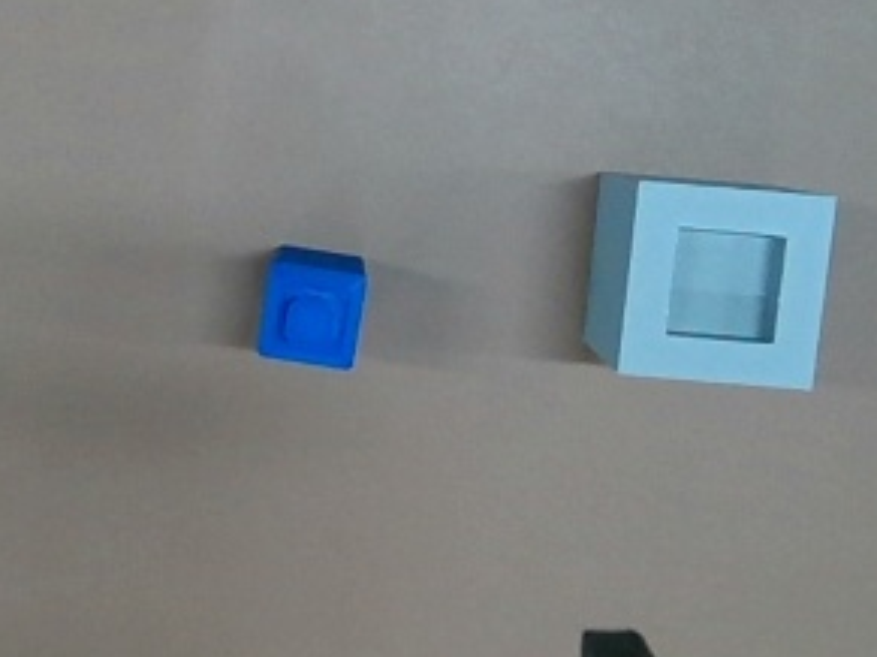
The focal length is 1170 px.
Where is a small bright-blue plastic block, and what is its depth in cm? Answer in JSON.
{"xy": [317, 287], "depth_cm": 54.3}
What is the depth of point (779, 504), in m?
0.623
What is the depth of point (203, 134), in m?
0.608
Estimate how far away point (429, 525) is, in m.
0.627
